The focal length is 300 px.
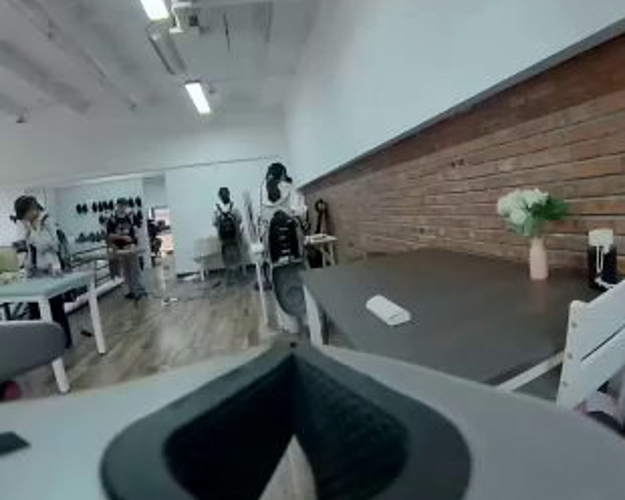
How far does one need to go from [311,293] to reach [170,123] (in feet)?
16.082

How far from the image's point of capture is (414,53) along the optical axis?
49.06 inches

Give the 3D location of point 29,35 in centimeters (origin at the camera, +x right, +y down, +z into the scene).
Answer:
(-339.4, -241.0, 217.4)

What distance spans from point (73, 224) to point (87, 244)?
95.7 cm

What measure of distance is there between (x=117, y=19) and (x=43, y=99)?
9.453 ft

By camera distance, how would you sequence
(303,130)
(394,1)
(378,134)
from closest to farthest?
(394,1), (378,134), (303,130)

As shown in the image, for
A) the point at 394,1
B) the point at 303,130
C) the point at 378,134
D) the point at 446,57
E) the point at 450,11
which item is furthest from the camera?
the point at 303,130

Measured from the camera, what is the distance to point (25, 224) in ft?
7.040

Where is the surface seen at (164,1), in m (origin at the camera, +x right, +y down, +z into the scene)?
(-1.144, -1.888, 1.701)

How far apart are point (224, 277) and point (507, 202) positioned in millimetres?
4742

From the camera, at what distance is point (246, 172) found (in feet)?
16.757

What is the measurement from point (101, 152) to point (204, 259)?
105.65 inches

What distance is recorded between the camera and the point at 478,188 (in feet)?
4.158

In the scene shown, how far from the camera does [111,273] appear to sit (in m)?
4.749

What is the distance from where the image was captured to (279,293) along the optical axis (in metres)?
2.441

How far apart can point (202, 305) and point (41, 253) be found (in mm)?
1996

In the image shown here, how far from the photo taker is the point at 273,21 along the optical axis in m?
2.614

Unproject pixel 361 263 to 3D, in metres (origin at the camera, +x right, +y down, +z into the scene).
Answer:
(0.260, 0.071, 1.611)

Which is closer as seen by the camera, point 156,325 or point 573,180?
point 573,180

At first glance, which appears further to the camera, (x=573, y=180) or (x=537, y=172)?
(x=537, y=172)

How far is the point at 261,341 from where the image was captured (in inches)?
100.92

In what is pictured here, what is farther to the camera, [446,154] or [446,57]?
[446,154]

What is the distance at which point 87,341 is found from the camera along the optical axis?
8.655ft
